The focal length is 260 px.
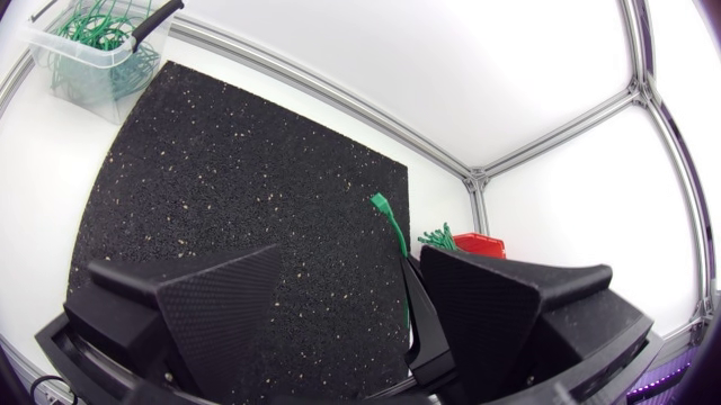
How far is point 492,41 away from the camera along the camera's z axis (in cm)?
42.0

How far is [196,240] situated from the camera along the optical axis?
0.299 metres

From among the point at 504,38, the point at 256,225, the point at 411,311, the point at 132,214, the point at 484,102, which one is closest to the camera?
the point at 411,311

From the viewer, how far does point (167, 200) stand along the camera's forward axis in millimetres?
290

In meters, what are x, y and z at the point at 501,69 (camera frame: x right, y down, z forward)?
(0.357, -0.270, 0.480)

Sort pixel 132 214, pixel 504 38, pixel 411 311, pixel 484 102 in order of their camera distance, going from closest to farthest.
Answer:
1. pixel 411 311
2. pixel 132 214
3. pixel 504 38
4. pixel 484 102

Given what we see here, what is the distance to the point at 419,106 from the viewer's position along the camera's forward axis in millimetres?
624

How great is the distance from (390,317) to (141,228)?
0.446 metres

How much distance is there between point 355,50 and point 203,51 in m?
0.328

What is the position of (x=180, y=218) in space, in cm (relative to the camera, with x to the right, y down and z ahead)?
(-23.4, 4.9, 29.5)

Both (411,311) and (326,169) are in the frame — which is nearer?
(411,311)

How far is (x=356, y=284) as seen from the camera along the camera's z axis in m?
0.426

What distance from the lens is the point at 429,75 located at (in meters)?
0.536

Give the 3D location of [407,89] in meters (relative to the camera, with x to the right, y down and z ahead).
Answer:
(0.139, -0.229, 0.580)

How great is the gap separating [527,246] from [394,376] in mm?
549

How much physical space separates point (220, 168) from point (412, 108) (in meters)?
0.489

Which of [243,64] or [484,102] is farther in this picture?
[484,102]

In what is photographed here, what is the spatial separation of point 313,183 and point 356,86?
28.0cm

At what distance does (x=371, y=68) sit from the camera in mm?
534

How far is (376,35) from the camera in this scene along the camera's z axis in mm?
457

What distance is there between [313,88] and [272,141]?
0.187 metres

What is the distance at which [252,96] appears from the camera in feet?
1.451

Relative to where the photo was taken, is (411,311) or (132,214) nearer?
(411,311)
